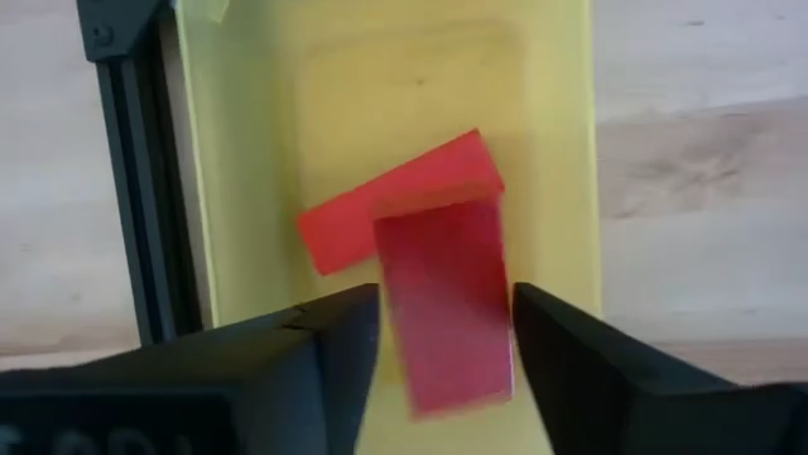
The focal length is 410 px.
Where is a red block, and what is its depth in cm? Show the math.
Pixel: (452, 169)
Opposite edges: (308, 247), (490, 159)
Apparent size = √((490 − 308)² + (247 − 159)²) = 202 px
Physical size ≈ 8.8 cm
Distance = focal length × physical size ÷ apparent size = 410 × 8.8 ÷ 202 = 17.9 cm
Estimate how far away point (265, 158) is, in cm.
17.8
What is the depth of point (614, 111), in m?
0.18
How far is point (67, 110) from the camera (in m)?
0.21
